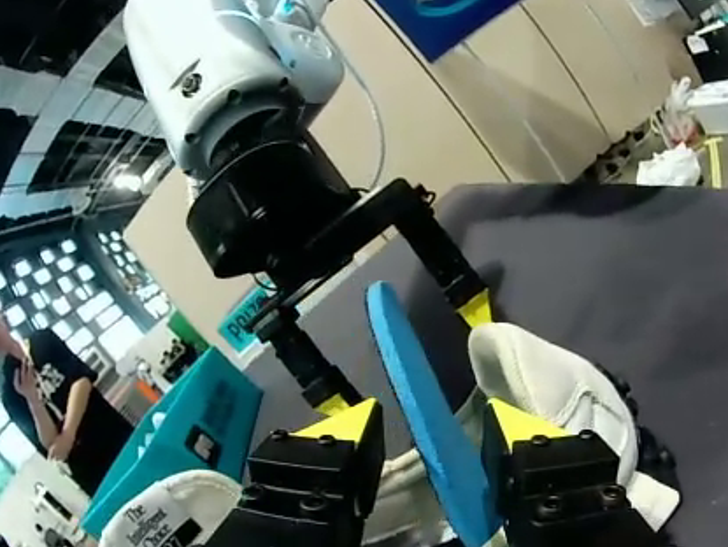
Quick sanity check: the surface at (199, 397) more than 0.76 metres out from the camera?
No.
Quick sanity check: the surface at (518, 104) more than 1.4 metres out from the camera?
Yes.
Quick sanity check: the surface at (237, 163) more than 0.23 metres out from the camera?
No.
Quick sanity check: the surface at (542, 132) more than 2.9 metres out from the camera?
No.
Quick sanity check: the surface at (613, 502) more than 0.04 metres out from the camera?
Yes.
